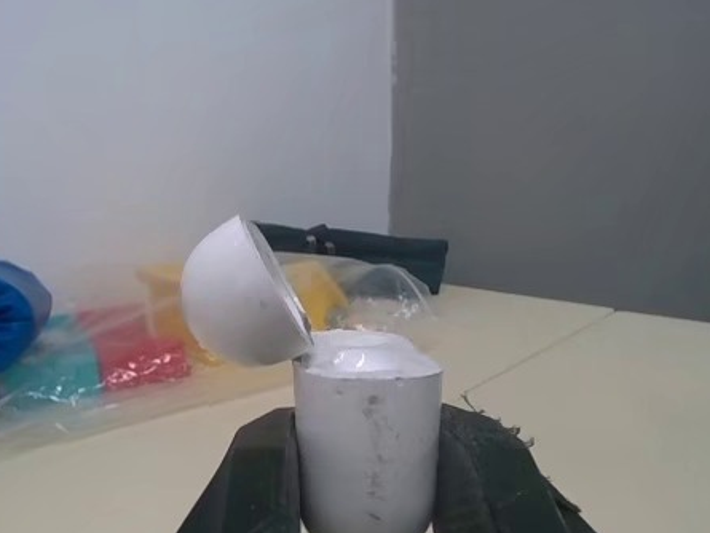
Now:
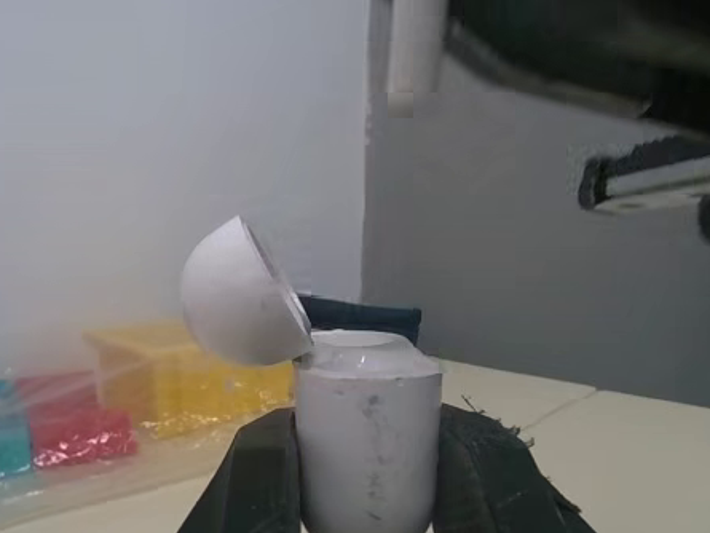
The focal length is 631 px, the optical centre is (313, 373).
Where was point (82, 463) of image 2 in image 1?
[148, 381]
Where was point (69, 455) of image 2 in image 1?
[138, 373]
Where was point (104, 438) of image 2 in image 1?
[166, 358]
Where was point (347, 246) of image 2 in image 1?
[374, 178]
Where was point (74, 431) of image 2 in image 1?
[140, 352]
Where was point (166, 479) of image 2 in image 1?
[221, 394]
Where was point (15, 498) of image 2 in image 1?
[94, 411]
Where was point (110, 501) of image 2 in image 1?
[175, 414]
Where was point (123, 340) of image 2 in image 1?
[173, 273]
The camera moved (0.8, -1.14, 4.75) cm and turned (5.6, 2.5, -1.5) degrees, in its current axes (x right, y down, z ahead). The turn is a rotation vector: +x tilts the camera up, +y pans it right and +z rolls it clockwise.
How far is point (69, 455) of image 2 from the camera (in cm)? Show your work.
Match in image 1: (138, 373)
Lens distortion: small
Without the rotation = (138, 373) rotated by (-5.6, -2.5, 1.5) degrees = (106, 430)
Parallax in x = 106 - 69 = 37 px
Pixels from centre = 106 - 313 = -207 px
Depth = (focal length * move right - pixels from centre * move ahead) / parallax = (631 * 0.8 - (-207) * 4.75) / 37 = (504.8 - (-983.25)) / 37 = 1488.05 / 37 = 40.2 cm
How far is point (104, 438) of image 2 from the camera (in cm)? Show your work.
Match in image 1: (166, 358)
Lens distortion: small
Without the rotation = (166, 358) rotated by (-5.6, -2.5, 1.5) degrees = (136, 416)
Parallax in x = 136 - 104 = 32 px
Pixels from centre = 136 - 313 = -177 px
Depth = (focal length * move right - pixels from centre * move ahead) / parallax = (631 * 0.8 - (-177) * 4.75) / 32 = (504.8 - (-840.75)) / 32 = 1345.55 / 32 = 42.0 cm
